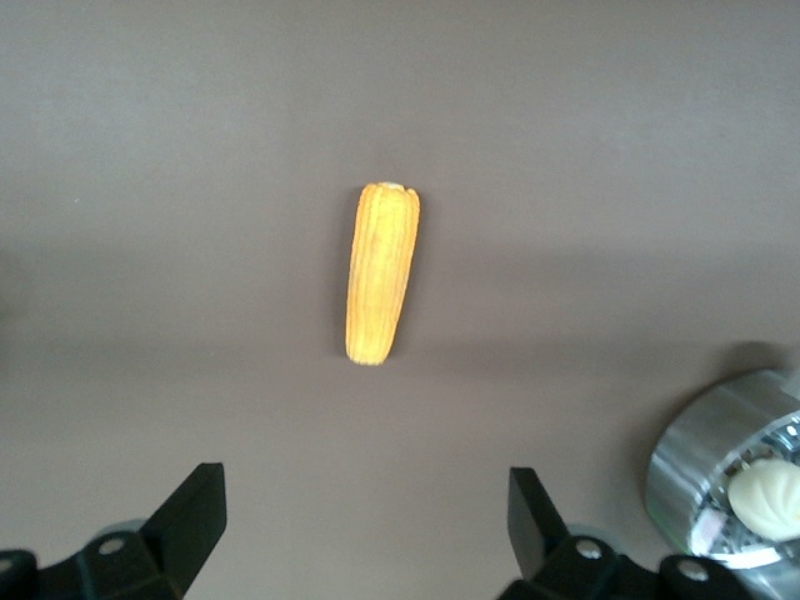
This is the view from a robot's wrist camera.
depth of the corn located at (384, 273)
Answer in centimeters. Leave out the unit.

39

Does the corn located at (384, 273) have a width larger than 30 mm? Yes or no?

Yes

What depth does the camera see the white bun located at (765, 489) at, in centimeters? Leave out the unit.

47

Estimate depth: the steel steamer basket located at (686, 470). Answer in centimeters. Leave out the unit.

44

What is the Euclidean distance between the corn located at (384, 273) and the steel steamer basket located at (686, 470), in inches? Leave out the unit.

13

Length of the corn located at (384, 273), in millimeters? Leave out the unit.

153

